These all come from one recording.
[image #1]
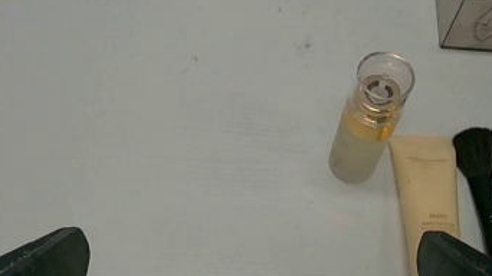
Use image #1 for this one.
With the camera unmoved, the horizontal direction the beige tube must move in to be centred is left.
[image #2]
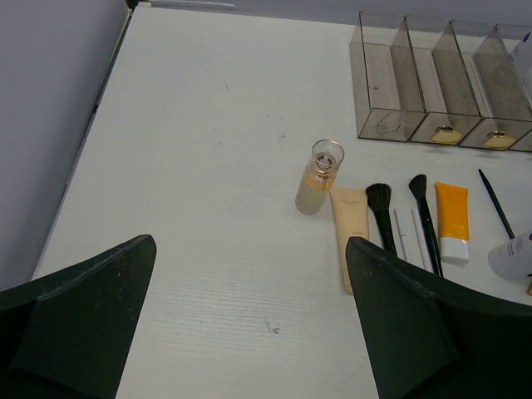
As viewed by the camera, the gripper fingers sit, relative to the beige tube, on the left.
